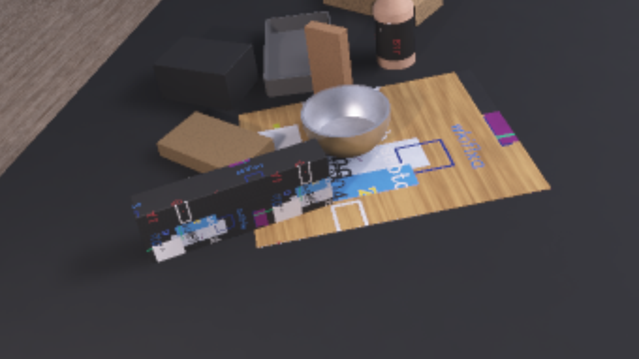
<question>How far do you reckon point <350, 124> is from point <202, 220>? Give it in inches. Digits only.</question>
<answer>10.0</answer>
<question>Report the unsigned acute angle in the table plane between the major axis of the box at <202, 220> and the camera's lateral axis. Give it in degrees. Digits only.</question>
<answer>20</answer>
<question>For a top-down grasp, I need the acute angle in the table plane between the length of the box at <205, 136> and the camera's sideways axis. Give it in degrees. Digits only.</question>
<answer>35</answer>
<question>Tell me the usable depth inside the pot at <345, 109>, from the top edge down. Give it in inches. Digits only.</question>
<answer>1.6</answer>
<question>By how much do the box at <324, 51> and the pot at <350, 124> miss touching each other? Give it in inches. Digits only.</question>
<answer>0.4</answer>
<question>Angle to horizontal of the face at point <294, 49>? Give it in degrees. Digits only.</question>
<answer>0</answer>
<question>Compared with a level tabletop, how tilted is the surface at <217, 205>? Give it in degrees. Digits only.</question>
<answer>90</answer>
